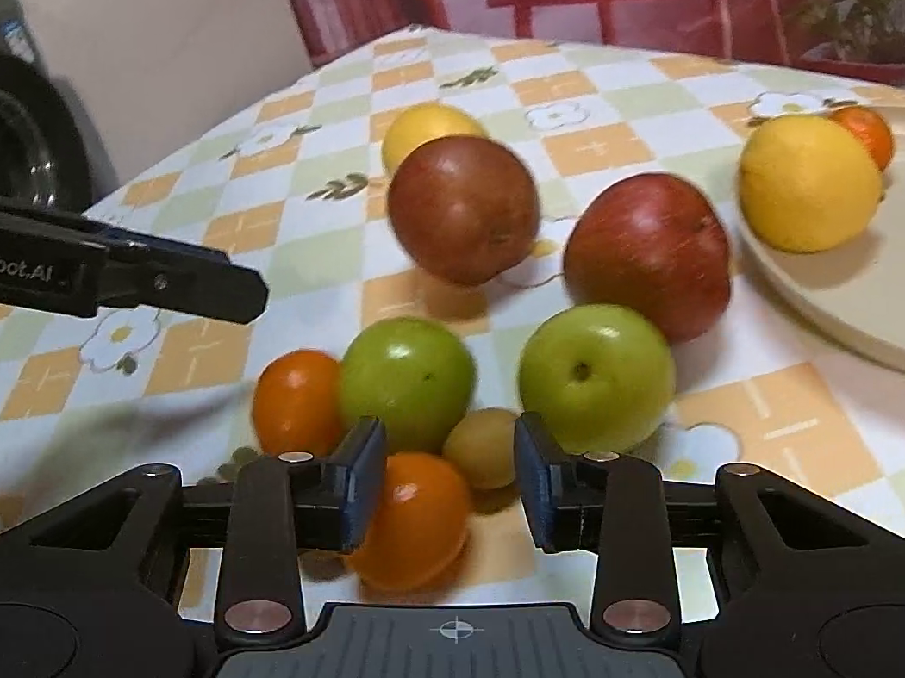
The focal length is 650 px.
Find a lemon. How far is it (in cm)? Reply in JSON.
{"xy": [811, 186], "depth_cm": 21.5}
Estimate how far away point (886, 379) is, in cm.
18.6
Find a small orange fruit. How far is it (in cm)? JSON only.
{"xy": [418, 532], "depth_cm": 16.2}
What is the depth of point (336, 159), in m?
0.44
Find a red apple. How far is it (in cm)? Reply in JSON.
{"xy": [648, 248], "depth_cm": 20.0}
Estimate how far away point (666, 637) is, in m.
0.05
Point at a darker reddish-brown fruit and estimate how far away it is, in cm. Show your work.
Location: (461, 198)
Edge pixels: (427, 142), (501, 272)
Size in the image = √((501 - 427)² + (272 - 142)²) = 150 px
Physical size ≈ 6.4 cm
Distance from the camera = focal length · physical size / size in the image = 650 · 6.4 / 150 = 27.7 cm
